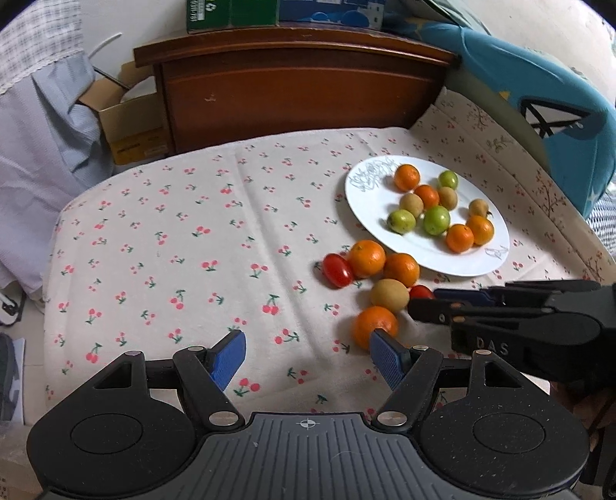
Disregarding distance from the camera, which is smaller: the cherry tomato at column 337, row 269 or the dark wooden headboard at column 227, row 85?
the cherry tomato
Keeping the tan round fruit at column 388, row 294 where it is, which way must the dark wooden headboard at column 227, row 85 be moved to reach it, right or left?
right
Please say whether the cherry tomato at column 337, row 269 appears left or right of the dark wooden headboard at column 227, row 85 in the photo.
right
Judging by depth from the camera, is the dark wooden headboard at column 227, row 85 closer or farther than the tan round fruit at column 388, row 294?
farther
